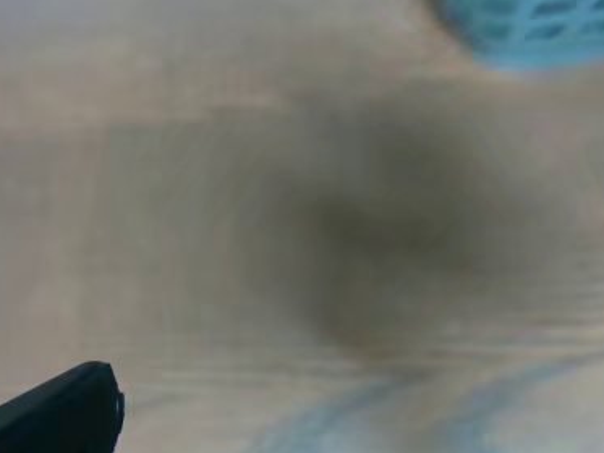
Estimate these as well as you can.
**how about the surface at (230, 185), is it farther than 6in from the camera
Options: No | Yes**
Yes

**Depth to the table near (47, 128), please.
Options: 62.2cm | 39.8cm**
39.8cm

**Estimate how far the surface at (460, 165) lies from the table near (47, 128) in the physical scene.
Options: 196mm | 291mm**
291mm

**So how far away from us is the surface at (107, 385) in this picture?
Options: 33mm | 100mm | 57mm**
100mm

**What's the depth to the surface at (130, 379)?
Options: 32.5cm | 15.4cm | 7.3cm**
32.5cm

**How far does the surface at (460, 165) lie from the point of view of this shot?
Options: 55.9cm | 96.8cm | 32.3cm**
32.3cm

